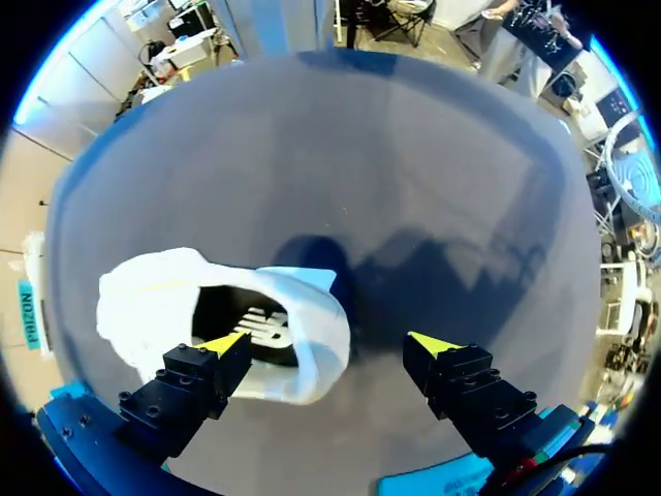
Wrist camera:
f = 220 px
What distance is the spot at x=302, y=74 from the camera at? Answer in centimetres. roughly 22.5cm
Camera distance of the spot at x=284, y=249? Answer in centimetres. roughly 20.5cm
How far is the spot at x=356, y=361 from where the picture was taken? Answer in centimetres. roughly 19.5cm
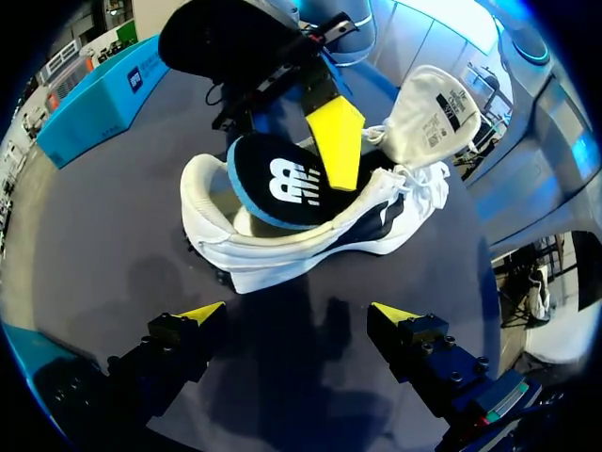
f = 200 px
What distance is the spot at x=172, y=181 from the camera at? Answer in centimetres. roughly 21.2cm
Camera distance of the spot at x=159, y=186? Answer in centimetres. roughly 20.8cm
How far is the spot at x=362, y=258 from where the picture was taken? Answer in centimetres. roughly 20.6cm
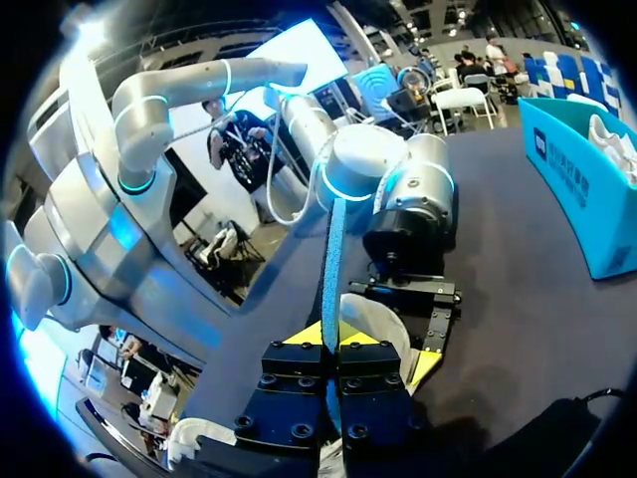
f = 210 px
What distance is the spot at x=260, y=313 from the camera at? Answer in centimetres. roughly 38.4cm
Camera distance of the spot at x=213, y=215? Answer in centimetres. roughly 259.4cm
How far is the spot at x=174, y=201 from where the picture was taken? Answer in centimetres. roughly 186.3cm
